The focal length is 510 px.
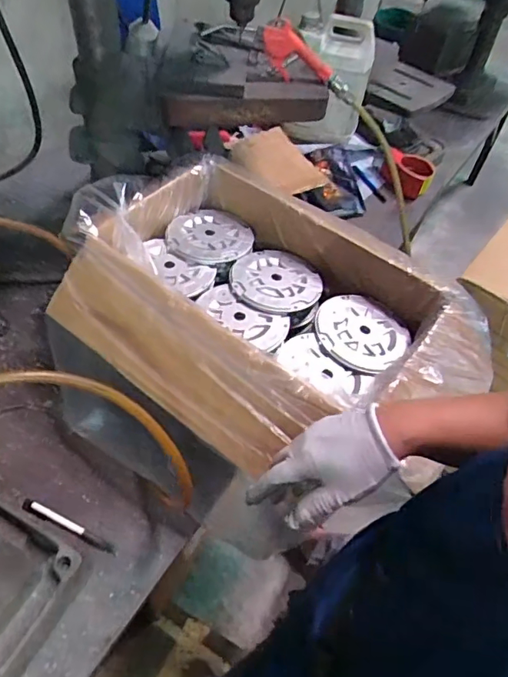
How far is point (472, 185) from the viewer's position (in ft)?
6.862

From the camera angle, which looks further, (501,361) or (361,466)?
(501,361)

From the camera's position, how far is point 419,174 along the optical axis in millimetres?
1127

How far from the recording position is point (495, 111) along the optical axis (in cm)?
175.9

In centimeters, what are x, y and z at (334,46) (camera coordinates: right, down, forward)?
(16.8, -61.0, 106.0)

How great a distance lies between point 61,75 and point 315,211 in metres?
0.847

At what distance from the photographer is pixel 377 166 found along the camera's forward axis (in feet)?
3.916

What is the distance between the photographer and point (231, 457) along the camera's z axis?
60.5cm

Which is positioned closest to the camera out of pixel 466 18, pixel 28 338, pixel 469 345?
pixel 469 345

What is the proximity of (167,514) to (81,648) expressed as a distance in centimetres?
17.2

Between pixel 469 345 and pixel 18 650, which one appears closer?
pixel 18 650

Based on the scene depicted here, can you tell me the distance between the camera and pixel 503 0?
1.534 metres

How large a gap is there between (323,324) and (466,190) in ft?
5.488

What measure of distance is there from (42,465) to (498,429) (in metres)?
0.580

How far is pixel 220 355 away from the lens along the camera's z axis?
599 mm

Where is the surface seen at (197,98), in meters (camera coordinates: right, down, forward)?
(-0.086, -0.365, 0.767)

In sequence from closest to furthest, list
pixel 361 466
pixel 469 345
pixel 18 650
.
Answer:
pixel 361 466
pixel 18 650
pixel 469 345

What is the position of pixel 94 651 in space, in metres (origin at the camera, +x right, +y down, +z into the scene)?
(-0.185, 0.360, 0.602)

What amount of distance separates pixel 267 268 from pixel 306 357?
170 mm

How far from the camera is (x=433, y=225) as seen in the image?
1.979m

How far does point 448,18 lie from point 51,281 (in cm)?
186.5

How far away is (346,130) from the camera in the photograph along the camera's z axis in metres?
1.192

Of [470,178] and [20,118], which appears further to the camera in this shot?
[470,178]
